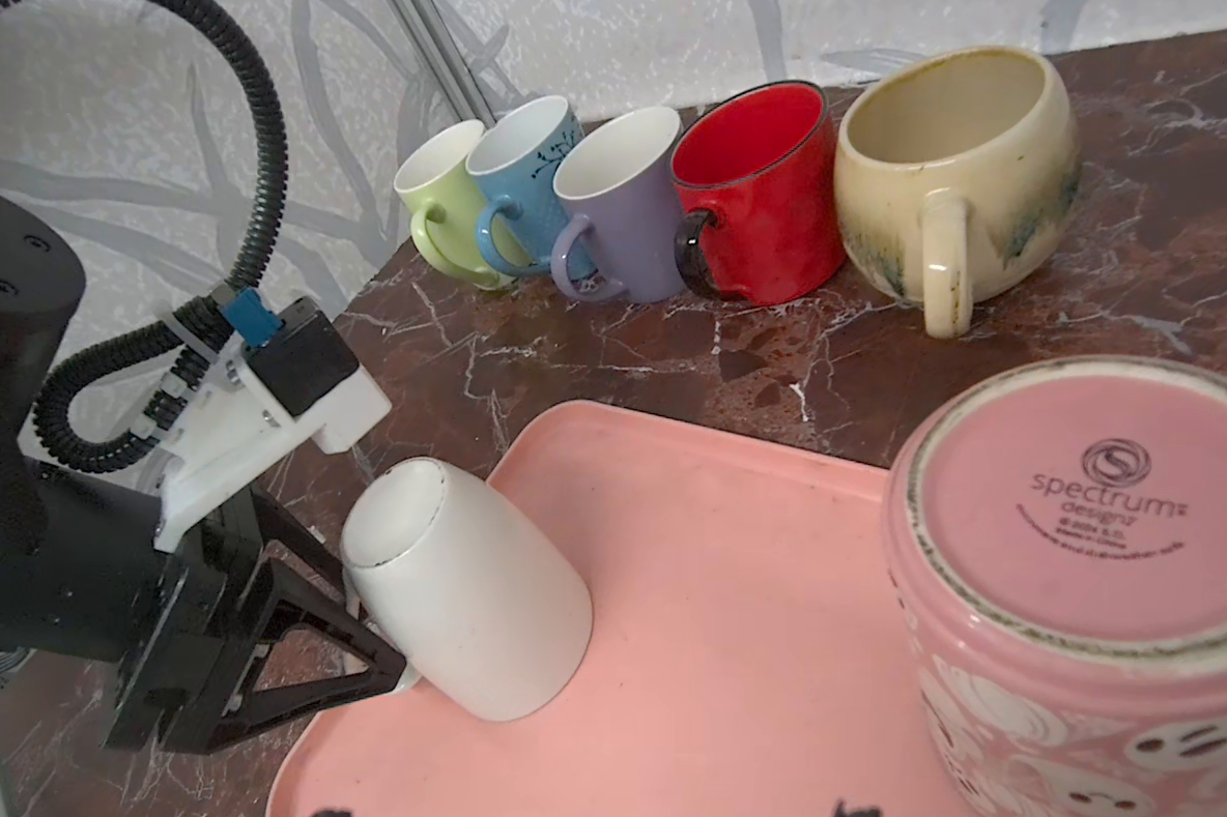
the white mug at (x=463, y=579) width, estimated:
74 mm
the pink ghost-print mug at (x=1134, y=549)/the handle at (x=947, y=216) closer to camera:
the pink ghost-print mug
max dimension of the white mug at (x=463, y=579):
119 mm
